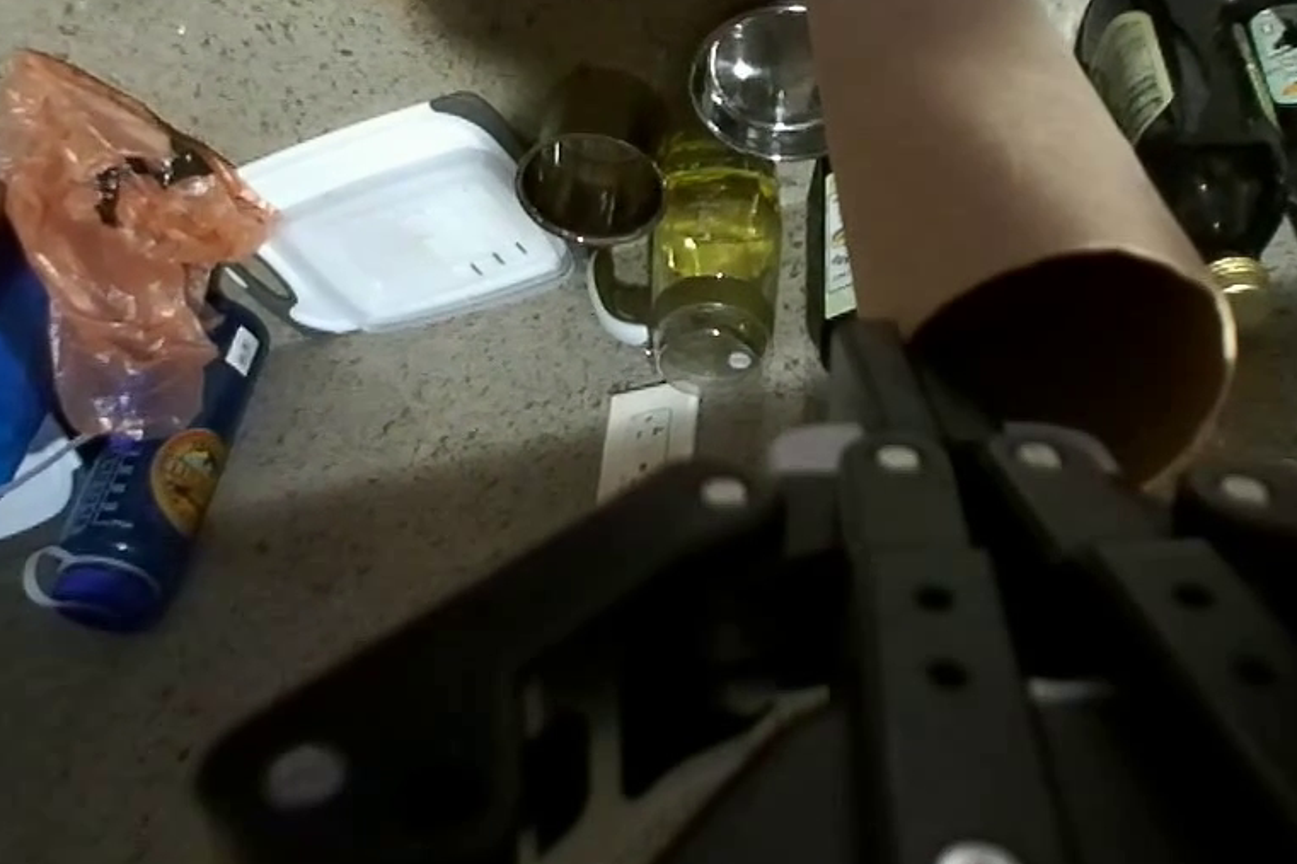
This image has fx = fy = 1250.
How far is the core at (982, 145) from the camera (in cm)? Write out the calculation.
Actual size ≈ 4.2 cm
Edge pixels: (845, 230), (1088, 81)
Size in pixels = sqrt((1088 - 845)^2 + (230 - 81)^2) = 285 px
Distance from the camera = focal length * actual size / size in pixels = 1250 * 4.2 / 285 = 18.4 cm
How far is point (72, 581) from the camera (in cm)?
93.3
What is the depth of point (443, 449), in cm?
95.9
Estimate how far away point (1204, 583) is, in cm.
9.9
